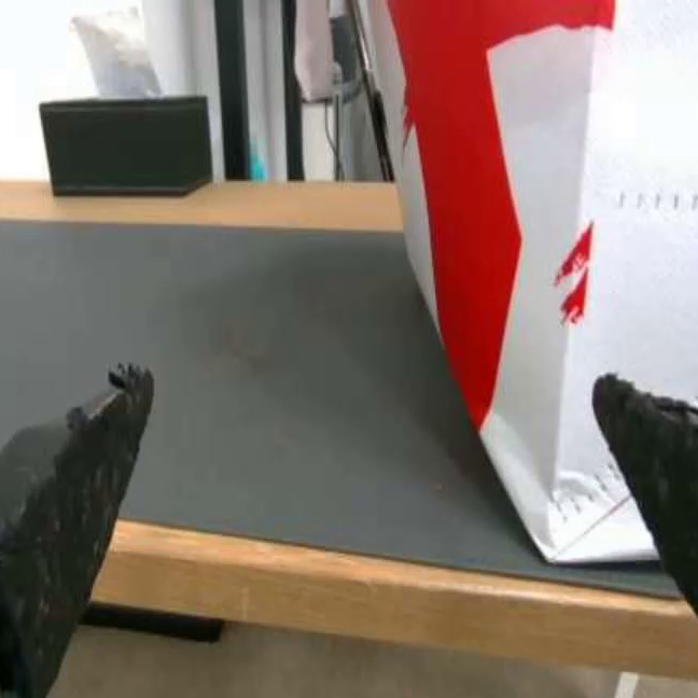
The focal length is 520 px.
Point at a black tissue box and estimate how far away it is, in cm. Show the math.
Position in the image: (108, 147)
Opposite edges: (46, 150), (209, 145)
Span in the image = √((209 − 46)² + (150 − 145)²) = 163 px
Real span ≈ 22.4 cm
Distance from the camera = focal length × real span ÷ span in the image = 520 × 22.4 ÷ 163 = 71.5 cm
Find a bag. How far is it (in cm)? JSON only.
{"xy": [622, 170], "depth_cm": 16.1}
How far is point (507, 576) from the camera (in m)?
0.199
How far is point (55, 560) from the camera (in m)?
0.084
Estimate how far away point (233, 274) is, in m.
0.462
